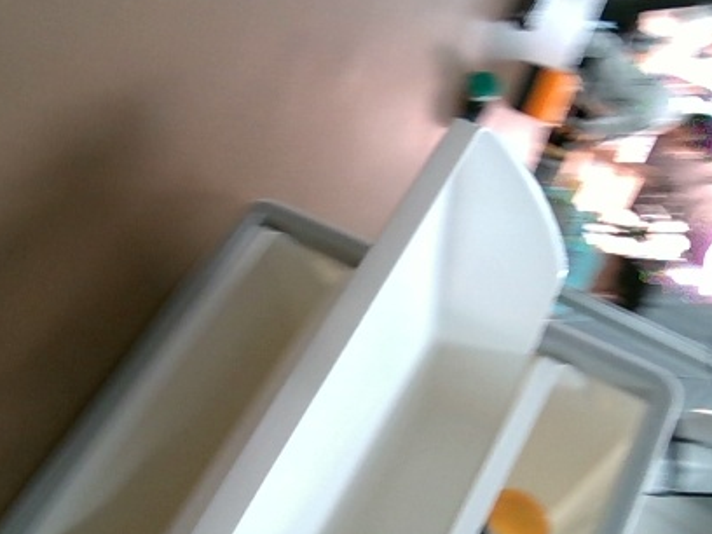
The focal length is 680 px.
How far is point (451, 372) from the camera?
421 millimetres

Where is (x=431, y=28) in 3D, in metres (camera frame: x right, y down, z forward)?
(0.068, -0.214, 0.631)

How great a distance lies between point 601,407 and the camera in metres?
0.400

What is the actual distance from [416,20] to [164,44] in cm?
31.8

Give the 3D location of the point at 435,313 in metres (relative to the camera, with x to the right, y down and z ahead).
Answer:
(0.045, 0.027, 0.391)

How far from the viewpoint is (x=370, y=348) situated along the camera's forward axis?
30.0 cm

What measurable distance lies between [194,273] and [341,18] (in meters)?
0.197

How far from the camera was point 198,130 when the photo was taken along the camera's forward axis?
0.373m

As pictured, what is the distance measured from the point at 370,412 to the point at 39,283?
0.179 meters

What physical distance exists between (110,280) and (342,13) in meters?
0.241

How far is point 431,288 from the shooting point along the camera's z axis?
1.197 feet

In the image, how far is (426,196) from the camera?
25.9cm

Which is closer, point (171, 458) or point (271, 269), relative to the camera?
point (171, 458)

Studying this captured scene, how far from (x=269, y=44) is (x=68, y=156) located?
0.505ft

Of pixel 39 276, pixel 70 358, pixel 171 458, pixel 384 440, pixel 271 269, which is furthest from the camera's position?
pixel 271 269

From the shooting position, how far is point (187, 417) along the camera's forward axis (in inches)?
16.86

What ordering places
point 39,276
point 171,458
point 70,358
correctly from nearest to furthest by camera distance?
1. point 39,276
2. point 70,358
3. point 171,458

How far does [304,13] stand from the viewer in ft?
1.388

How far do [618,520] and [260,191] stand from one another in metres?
0.300

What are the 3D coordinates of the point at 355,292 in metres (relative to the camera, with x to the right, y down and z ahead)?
(0.000, 0.009, 0.235)

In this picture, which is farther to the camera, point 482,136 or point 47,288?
point 47,288

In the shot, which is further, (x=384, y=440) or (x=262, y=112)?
(x=262, y=112)

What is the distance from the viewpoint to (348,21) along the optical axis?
480 millimetres
